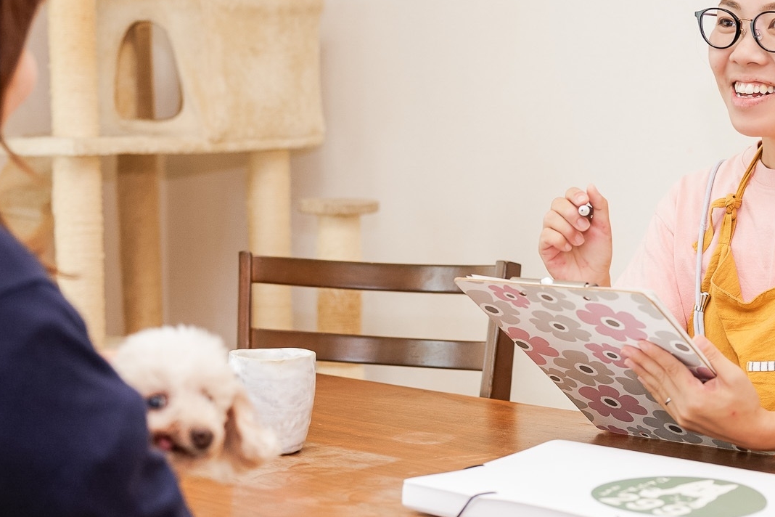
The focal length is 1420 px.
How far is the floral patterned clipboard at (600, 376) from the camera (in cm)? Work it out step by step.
Edges: (456, 279), (735, 447)
Physical size ≈ 30.6 cm
Size in the image = sqrt((735 - 456)^2 + (447 - 279)^2) = 326 px
Distance from the camera = focal length * physical size / size in the image = 1420 * 30.6 / 326 = 133.3 cm
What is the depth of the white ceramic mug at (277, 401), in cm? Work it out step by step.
Edges: (282, 348), (282, 453)
Physical size ≈ 10.2 cm
Size in the image = 453 - 348 = 105 px
Distance from the camera = focal length * physical size / size in the image = 1420 * 10.2 / 105 = 137.9 cm
